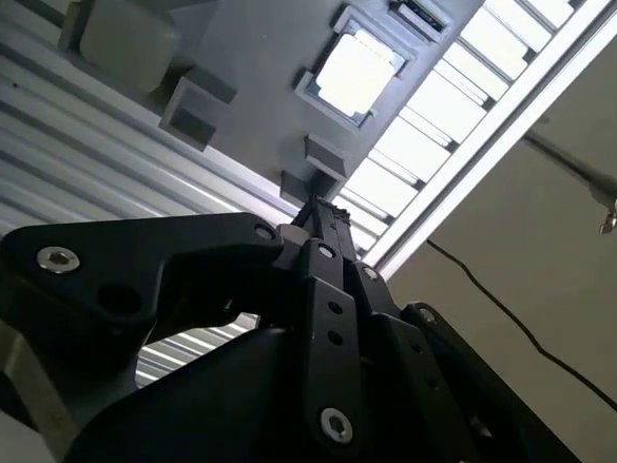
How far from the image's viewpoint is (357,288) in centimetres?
11.6

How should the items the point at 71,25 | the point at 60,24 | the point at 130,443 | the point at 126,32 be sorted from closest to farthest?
the point at 130,443, the point at 126,32, the point at 71,25, the point at 60,24

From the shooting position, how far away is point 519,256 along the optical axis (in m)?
1.354

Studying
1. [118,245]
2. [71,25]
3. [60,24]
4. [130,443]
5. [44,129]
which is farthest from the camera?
[44,129]

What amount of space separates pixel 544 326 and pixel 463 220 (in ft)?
1.914

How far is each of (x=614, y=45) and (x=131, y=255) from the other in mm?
1342

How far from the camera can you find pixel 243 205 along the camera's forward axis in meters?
0.352

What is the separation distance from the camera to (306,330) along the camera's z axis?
8.1 centimetres

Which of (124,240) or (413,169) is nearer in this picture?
(124,240)

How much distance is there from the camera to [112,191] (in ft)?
1.124

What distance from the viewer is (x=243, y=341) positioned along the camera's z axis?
8.0cm

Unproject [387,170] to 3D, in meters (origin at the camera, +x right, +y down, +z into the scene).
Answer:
(0.064, -0.050, 0.339)

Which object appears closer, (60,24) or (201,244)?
(201,244)

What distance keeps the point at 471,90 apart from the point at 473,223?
1.061 metres

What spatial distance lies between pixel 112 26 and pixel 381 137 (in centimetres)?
21.0

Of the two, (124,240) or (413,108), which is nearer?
(124,240)

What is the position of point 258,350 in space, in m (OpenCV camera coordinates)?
(-0.009, 0.022, 0.078)

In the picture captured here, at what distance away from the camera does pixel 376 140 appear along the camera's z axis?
319 millimetres

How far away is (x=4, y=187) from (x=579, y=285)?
5.266 ft

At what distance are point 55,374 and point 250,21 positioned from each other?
26.4cm

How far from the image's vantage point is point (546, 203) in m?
1.256

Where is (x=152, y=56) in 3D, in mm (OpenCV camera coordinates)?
(-59, -66, 156)

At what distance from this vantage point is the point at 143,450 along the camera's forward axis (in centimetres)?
5.2
